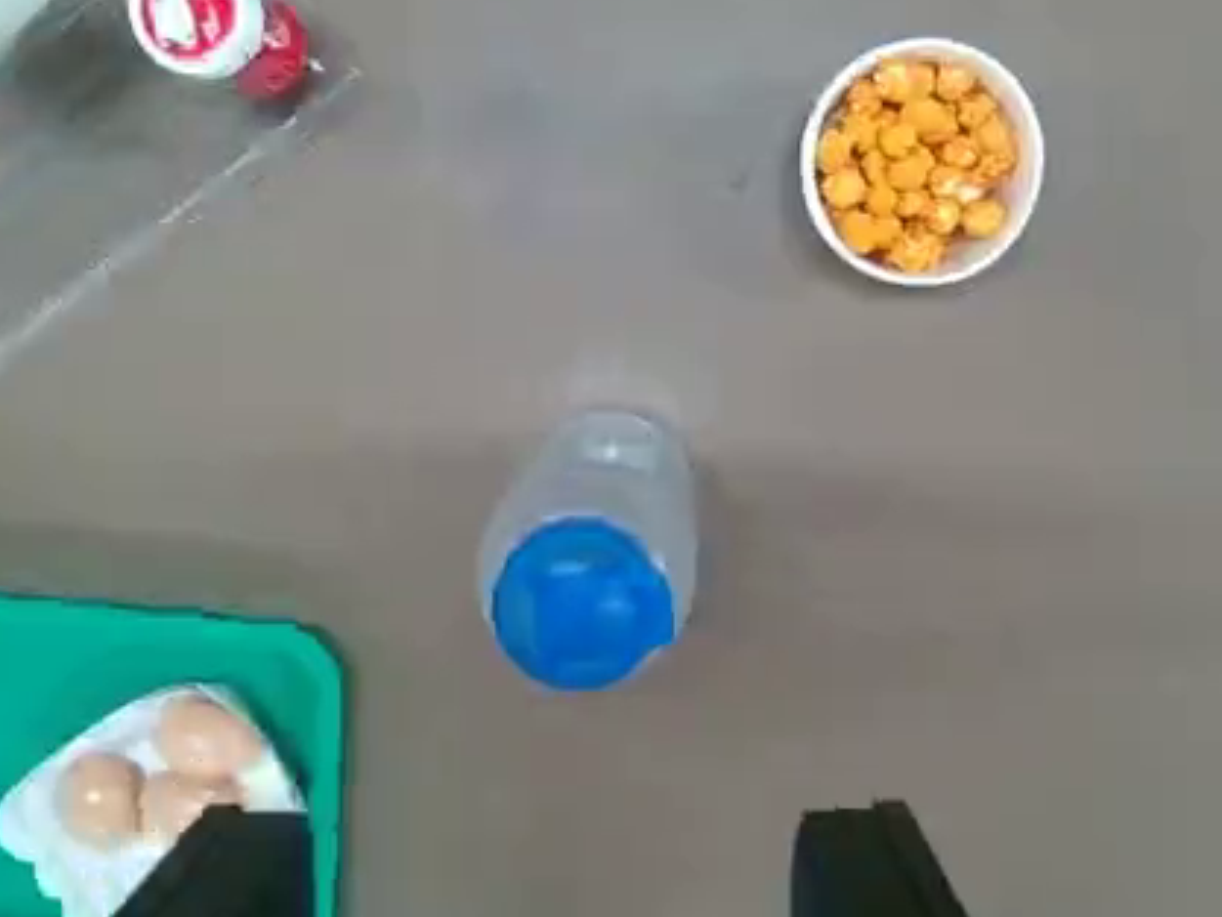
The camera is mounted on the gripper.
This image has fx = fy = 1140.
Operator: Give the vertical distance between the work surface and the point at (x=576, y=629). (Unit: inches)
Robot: Its height is 9.7in.
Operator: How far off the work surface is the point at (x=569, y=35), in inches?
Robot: Its height is 0.0in.
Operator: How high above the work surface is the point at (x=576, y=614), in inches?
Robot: Its height is 9.7in.
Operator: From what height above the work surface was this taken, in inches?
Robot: It's 25.0in up.
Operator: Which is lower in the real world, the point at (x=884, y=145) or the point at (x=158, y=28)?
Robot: It's the point at (x=884, y=145).
